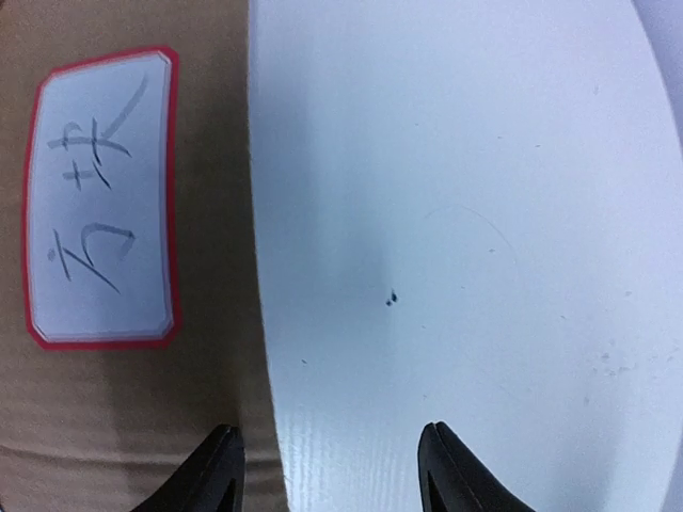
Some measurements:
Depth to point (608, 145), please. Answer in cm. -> Looks like 22.1 cm.
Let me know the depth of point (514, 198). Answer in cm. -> About 20.0 cm from the camera.
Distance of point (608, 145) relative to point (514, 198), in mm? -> Around 119 mm, point to point.
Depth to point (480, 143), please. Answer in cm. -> That's 20.0 cm.
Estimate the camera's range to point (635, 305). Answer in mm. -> It's 214 mm away.
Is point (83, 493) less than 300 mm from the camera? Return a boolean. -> true
